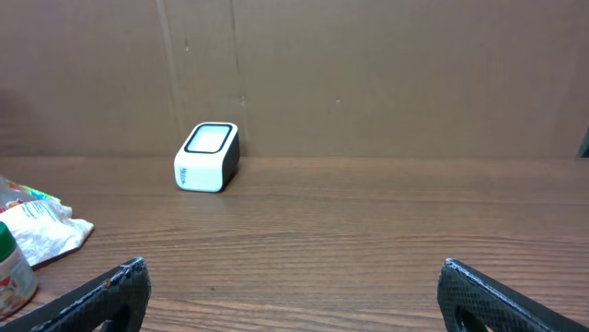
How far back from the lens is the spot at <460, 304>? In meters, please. 0.08 meters
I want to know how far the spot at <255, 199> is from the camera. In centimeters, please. 49 centimeters
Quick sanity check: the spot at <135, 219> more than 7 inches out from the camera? Yes
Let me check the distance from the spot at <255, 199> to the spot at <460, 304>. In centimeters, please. 42 centimeters
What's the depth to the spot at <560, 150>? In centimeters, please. 58 centimeters
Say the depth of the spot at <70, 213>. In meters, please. 0.44 meters
